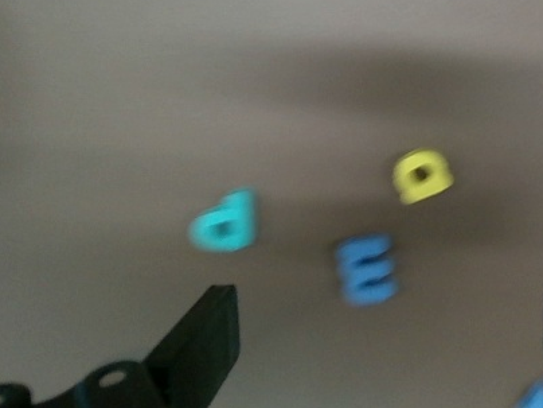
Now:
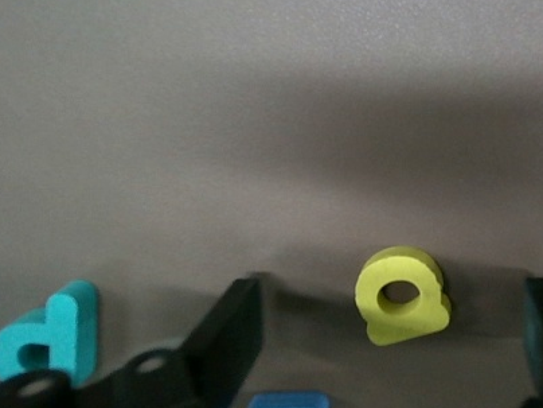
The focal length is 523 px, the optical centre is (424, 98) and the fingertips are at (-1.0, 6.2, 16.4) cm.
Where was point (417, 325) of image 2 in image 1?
[432, 189]
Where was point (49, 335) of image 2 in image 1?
[229, 217]
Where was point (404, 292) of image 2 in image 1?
[424, 171]
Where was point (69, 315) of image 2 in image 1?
[240, 205]
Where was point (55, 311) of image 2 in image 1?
[233, 203]
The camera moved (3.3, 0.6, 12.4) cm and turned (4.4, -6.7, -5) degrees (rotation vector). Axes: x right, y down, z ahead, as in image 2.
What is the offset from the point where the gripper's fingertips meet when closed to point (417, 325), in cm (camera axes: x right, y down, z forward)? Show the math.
Match in image 1: (432, 189)
Lens distortion: small
With the camera's turn undone = (432, 189) rotated by (-4.4, 6.7, 5) degrees = (484, 235)
Parallax in y = 235 - 325 = -90 px
Pixels from centre = 235 - 98 = 137 px
Depth = (focal length * move down - pixels from centre * move ahead) / parallax = (523 * 0.6 - 137 * 12.4) / (-90) = (313.8 - 1698.8) / (-90) = -1385 / (-90) = 15.4 cm
Right of the camera = (x - centre x) * depth / focal length = (417 - 424) * 15.4 / 523 = -0.2 cm
Down from the camera = (y - centre y) * depth / focal length = (325 - 98) * 15.4 / 523 = 6.7 cm
Offset = (right, down, depth) - fingertips = (-0.2, 6.7, 15.4) - (-1.0, 6.2, 16.4) = (0.8, 0.5, -1.0) cm
If I closed now, would that point be between the fingertips? yes
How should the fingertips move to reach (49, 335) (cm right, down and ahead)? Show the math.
Match in image 1: (229, 217)
Lens distortion: small
With the camera's turn undone = (229, 217) rotated by (-4.4, 6.7, 5) degrees = (282, 240)
Parallax in x = 282 - 49 = 233 px
Pixels from centre = 282 - 424 = -142 px
Depth = (focal length * move right - pixels from centre * move ahead) / parallax = (523 * 3.3 - (-142) * 12.4) / 233 = (1725.9 - (-1760.8)) / 233 = 3486.7 / 233 = 15.0 cm
Right of the camera ≈ -10.9 cm
Down from the camera ≈ 6.9 cm
Offset = (right, down, depth) - fingertips = (-10.9, 6.9, 15.0) - (-1.0, 6.2, 16.4) = (-9.9, 0.7, -1.4) cm
If I closed now, would that point be between the fingertips? no
